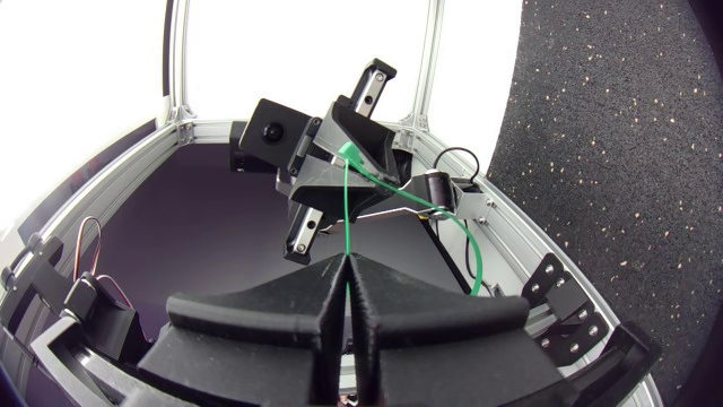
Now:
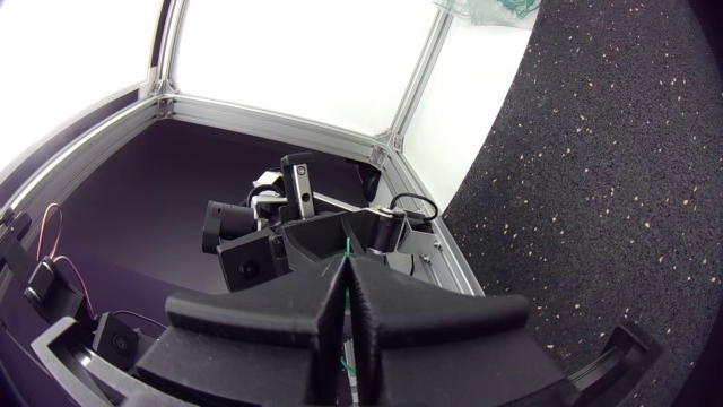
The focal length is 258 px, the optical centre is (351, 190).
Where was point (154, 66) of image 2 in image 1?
[166, 94]
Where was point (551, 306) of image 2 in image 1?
[614, 224]
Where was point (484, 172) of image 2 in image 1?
[516, 122]
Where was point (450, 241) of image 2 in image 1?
[501, 196]
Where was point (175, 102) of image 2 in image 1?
[195, 126]
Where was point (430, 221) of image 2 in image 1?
[476, 179]
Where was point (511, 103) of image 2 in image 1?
[523, 53]
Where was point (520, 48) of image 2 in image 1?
[516, 3]
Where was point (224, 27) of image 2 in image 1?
[229, 44]
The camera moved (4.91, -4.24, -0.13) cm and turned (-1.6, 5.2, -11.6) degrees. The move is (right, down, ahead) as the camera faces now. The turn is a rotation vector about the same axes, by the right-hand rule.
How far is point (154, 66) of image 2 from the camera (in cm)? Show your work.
Match in image 1: (166, 94)
Lens distortion: too large to triangulate
Estimated depth ≈ 51.3 cm
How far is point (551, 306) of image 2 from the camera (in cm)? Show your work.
Match in image 1: (614, 224)
Lens distortion: too large to triangulate
Estimated depth ≈ 21.8 cm
